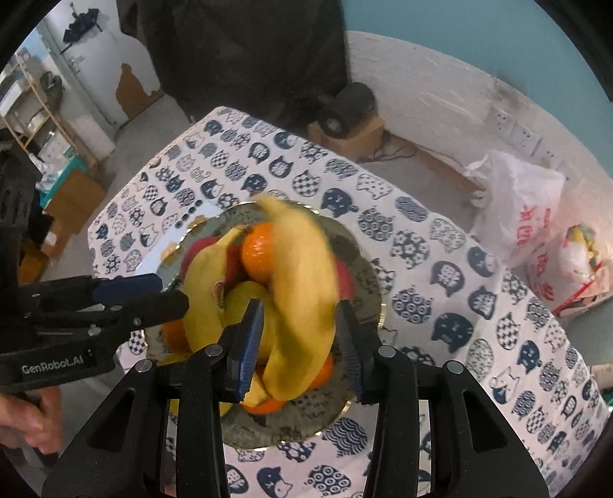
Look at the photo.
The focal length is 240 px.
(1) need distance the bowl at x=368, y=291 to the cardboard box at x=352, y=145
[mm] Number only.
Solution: 657
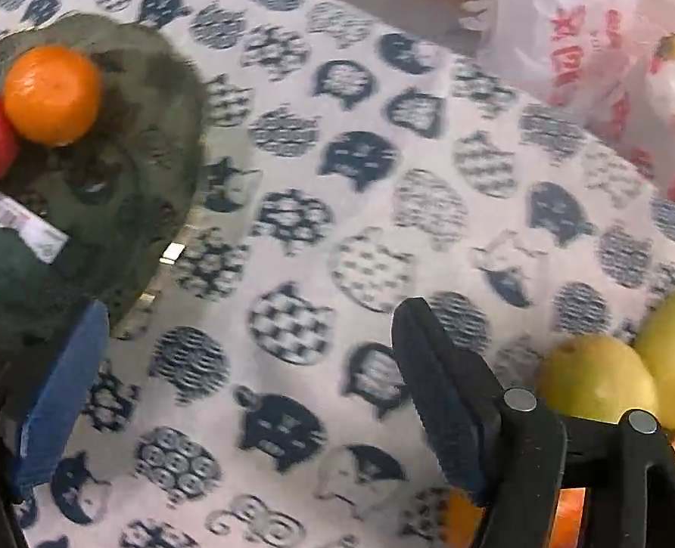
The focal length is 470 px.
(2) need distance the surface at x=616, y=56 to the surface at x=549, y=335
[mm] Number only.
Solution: 557
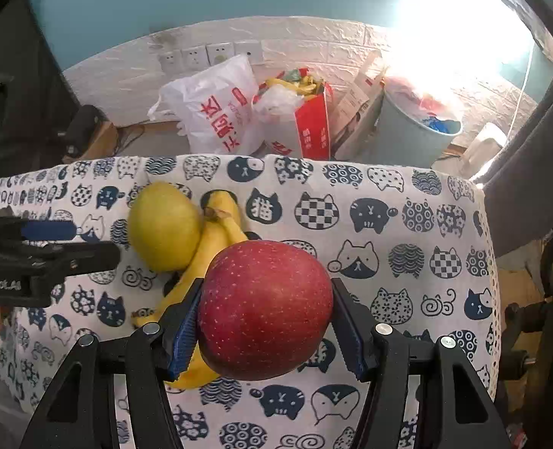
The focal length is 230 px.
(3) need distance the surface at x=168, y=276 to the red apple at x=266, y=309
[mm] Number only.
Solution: 168
